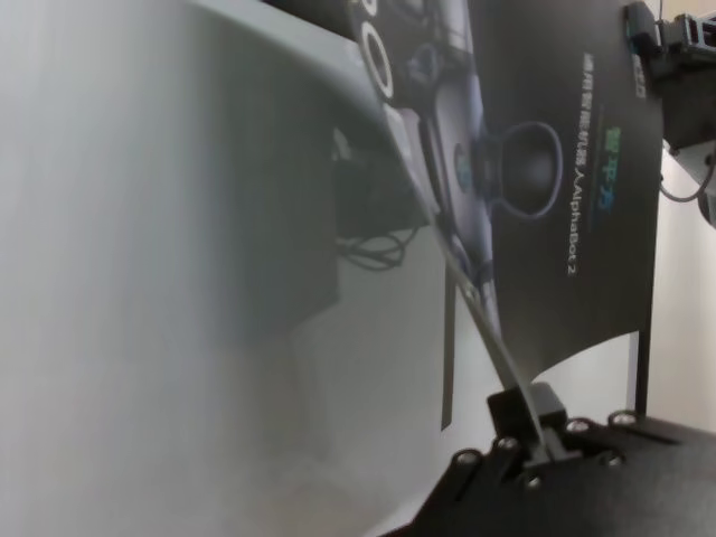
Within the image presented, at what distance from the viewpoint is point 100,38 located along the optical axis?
11.46 inches

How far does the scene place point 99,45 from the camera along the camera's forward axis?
0.29 metres

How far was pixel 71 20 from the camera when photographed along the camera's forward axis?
0.28m

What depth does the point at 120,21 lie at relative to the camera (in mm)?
298

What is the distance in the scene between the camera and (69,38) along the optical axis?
0.28 m

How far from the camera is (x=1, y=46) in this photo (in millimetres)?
260

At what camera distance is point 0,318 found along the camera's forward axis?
0.27m
